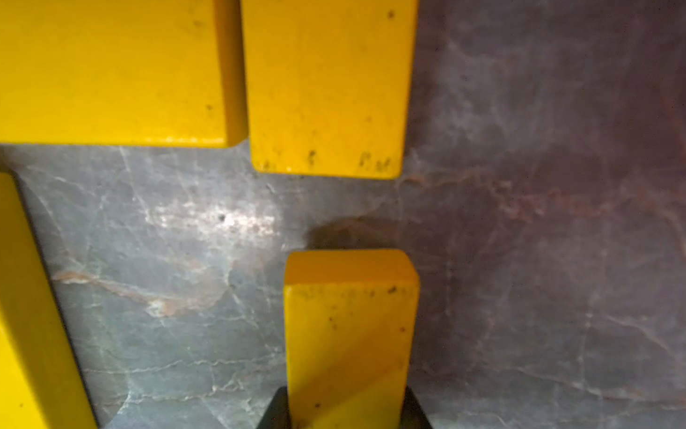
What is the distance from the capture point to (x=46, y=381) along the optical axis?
3.51 inches

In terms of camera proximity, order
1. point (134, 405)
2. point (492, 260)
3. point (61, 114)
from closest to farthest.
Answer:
point (61, 114)
point (492, 260)
point (134, 405)

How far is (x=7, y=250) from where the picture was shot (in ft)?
0.258

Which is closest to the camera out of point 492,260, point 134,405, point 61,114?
point 61,114

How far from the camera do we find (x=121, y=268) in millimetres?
88

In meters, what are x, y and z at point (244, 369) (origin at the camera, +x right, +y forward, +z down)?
(-0.031, 0.097, 0.046)

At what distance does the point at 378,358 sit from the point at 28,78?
90 millimetres

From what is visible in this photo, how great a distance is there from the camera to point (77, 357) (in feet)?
0.325

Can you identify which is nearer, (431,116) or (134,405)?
(431,116)

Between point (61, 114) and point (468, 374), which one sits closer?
point (61, 114)

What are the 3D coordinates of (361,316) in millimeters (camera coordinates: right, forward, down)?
(4, 71, 22)

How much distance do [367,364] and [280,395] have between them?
0.029 m

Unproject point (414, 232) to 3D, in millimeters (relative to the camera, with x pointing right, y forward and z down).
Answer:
(18, 80, 4)

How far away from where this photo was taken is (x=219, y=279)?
0.287 ft

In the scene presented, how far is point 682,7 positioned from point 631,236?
0.046 m

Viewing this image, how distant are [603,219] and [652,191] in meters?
0.011

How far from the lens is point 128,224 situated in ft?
0.275

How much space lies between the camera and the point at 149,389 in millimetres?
102

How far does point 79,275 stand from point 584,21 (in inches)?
5.42

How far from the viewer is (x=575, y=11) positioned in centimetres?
6.5

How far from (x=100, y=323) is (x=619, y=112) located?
146mm

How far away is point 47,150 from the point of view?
3.09 inches
